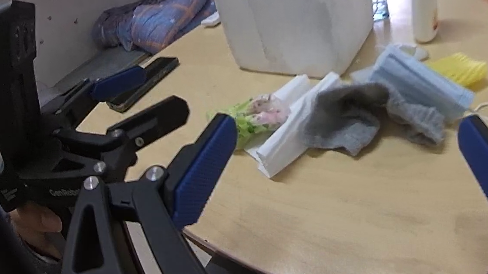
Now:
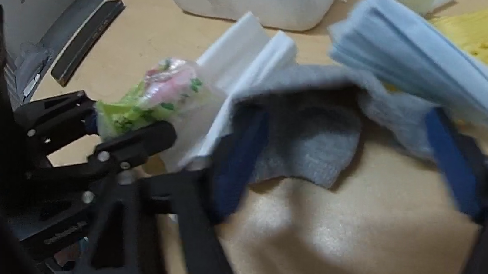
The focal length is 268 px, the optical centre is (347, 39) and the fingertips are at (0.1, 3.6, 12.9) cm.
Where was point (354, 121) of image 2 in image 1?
[376, 122]
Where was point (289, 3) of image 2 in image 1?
[327, 61]
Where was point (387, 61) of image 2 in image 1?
[396, 80]
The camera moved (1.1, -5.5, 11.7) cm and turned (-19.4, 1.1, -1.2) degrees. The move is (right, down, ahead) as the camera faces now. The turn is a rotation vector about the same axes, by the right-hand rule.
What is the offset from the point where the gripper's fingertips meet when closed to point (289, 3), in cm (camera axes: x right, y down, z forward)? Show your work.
In image 1: (327, 61)
Lens distortion: small
Corrected for the turn = (327, 61) rotated by (19.4, -1.1, 1.2) degrees = (322, -32)
Disparity in y = -32 - 3 = -35 px
Pixels from centre = -32 - 39 = -71 px
Depth = (focal length * move down - pixels from centre * move ahead) / disparity = (268 * (-5.5) - (-71) * 11.7) / (-35) = (-1474 - (-830.7)) / (-35) = -643.3 / (-35) = 18.4 cm
Right of the camera = (x - centre x) * depth / focal length = (289 - 347) * 18.4 / 268 = -4.0 cm
Down from the camera = (y - centre y) * depth / focal length = (3 - 39) * 18.4 / 268 = -2.5 cm
From the fingertips = (right, down, depth) - fingertips = (-4.0, -2.5, 18.4) - (0.1, 3.6, 12.9) = (-4.1, -6.1, 5.5) cm
Between the fingers? no
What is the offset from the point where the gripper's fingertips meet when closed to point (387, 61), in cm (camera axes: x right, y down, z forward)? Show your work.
In image 1: (396, 80)
Lens distortion: small
Corrected for the turn = (396, 80) rotated by (19.4, -1.1, 1.2) degrees = (391, -11)
Disparity in y = -11 - 61 = -72 px
Pixels from centre = -11 - 39 = -50 px
Depth = (focal length * move down - pixels from centre * move ahead) / disparity = (268 * (-5.5) - (-50) * 11.7) / (-72) = (-1474 - (-585)) / (-72) = -889 / (-72) = 12.3 cm
Right of the camera = (x - centre x) * depth / focal length = (387 - 347) * 12.3 / 268 = 1.8 cm
Down from the camera = (y - centre y) * depth / focal length = (61 - 39) * 12.3 / 268 = 1.0 cm
From the fingertips = (right, down, depth) - fingertips = (1.8, 1.0, 12.3) - (0.1, 3.6, 12.9) = (1.7, -2.6, -0.6) cm
Between the fingers? no
